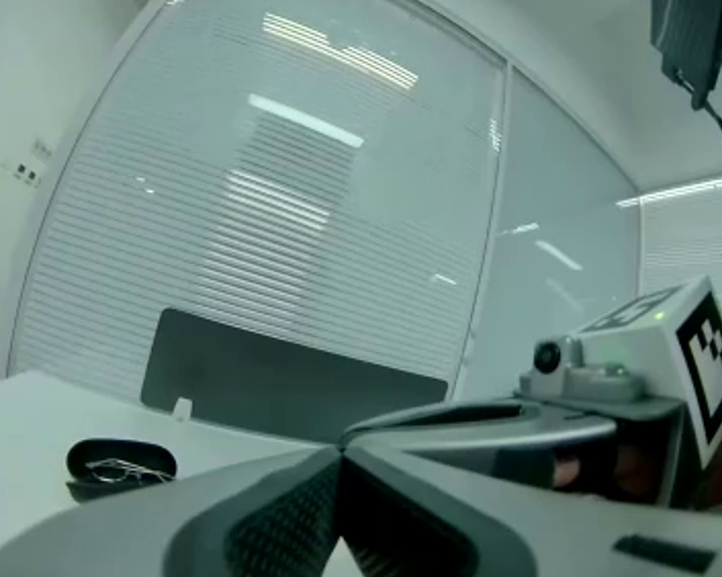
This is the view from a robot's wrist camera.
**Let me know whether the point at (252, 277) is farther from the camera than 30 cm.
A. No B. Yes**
B. Yes

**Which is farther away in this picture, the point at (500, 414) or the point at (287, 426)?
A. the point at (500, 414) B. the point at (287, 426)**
B. the point at (287, 426)

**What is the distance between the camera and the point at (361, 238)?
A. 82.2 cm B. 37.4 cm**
A. 82.2 cm

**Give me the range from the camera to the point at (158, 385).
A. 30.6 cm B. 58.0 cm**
B. 58.0 cm

